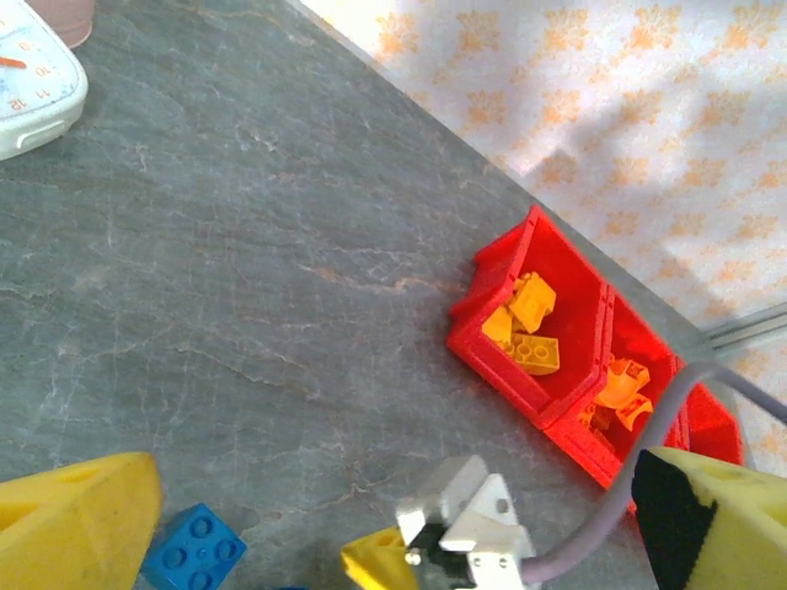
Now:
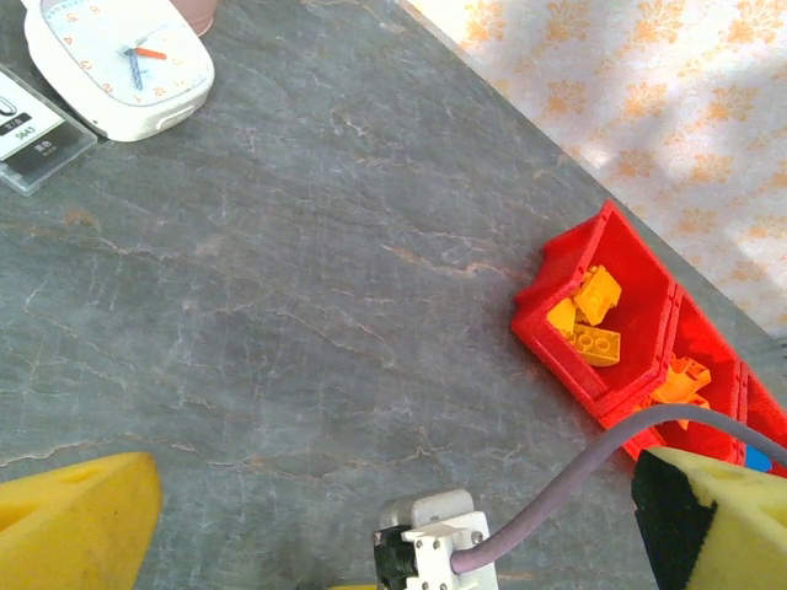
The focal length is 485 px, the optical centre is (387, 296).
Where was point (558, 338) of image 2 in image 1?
[496, 350]
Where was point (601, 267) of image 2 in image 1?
[534, 273]
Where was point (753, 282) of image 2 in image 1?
[678, 278]
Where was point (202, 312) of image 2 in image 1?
[83, 357]
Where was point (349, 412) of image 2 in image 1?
[270, 454]
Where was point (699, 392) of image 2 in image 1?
[640, 392]
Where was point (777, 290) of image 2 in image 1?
[701, 285]
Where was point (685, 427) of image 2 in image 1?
[630, 428]
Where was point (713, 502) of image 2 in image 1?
on the gripper
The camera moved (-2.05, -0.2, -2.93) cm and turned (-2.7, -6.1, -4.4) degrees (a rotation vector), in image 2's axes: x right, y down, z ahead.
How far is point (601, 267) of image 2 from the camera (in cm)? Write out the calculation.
Match in image 1: (534, 273)
Lens distortion: small
Without the rotation = (534, 273) rotated by (2.7, 6.1, 4.4) degrees = (595, 263)
Shift in x = 595 − 601 = -6 px, too small to triangulate
Estimated depth ≈ 52.5 cm
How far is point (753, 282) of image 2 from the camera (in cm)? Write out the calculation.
Match in image 1: (678, 278)
Lens distortion: small
Without the rotation = (678, 278) rotated by (2.7, 6.1, 4.4) degrees = (755, 279)
Shift in y = 279 − 282 = -3 px, too small to triangulate
Estimated depth ≈ 77.3 cm
